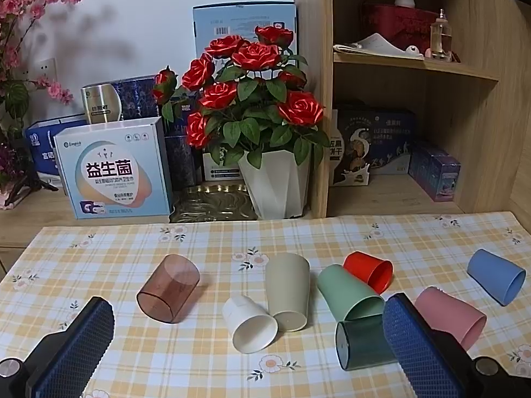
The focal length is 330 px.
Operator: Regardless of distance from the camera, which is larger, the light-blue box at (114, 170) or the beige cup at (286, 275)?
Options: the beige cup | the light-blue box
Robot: the light-blue box
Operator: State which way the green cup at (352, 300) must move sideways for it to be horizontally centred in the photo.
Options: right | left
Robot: left
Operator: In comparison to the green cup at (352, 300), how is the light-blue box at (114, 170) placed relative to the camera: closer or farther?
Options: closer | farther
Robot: farther
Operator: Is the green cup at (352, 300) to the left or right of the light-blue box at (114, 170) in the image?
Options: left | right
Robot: right
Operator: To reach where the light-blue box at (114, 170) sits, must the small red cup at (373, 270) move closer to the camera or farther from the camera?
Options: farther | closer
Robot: farther
